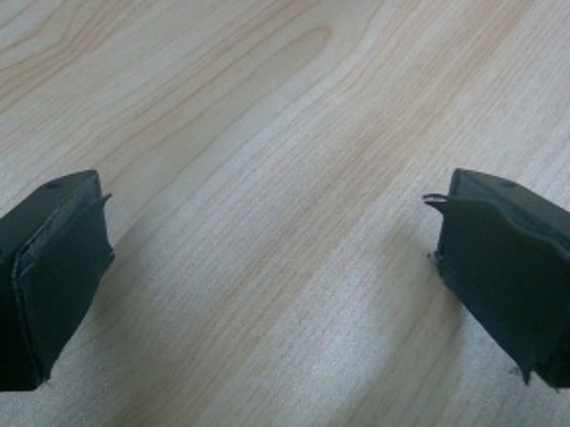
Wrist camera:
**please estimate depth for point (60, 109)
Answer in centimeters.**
11.9 cm

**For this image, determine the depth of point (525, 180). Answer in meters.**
0.124 m

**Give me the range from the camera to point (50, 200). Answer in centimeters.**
7.5 cm

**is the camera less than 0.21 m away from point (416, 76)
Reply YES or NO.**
YES

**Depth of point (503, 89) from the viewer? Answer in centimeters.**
13.5 cm

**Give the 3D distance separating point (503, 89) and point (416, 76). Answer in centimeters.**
2.6 cm

